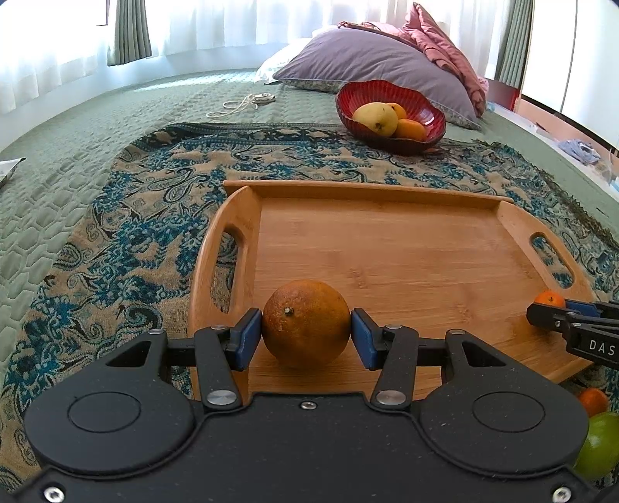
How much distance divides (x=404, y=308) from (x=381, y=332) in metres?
0.114

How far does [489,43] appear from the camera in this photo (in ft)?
3.777

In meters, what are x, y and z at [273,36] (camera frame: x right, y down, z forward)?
(-0.181, -1.089, 1.234)

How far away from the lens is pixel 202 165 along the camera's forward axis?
0.372 metres

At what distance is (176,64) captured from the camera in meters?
1.290

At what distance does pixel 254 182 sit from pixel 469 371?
27.4 centimetres

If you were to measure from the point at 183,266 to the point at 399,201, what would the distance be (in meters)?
0.239

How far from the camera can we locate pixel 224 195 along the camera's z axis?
12.39 inches

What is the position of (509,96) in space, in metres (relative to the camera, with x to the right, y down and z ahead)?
(1.291, -0.935, 1.329)

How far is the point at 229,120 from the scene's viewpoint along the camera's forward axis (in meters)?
0.571

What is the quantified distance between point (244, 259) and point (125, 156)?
0.331 meters

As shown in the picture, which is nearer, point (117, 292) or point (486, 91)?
point (117, 292)

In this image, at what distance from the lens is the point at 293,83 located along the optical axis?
0.859 meters

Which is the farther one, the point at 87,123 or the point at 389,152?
the point at 87,123

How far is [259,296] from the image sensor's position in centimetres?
20.9

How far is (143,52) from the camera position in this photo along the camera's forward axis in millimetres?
1094

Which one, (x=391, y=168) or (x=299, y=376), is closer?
(x=299, y=376)

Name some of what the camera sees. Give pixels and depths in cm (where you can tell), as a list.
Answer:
- purple pillow (368, 58): 77.6 cm
- tangerine (549, 298): 18.5 cm
- cord (240, 105)
- green fruit (600, 445)
- large mottled orange (306, 321): 12.9 cm
- wooden tray (387, 248): 25.9 cm
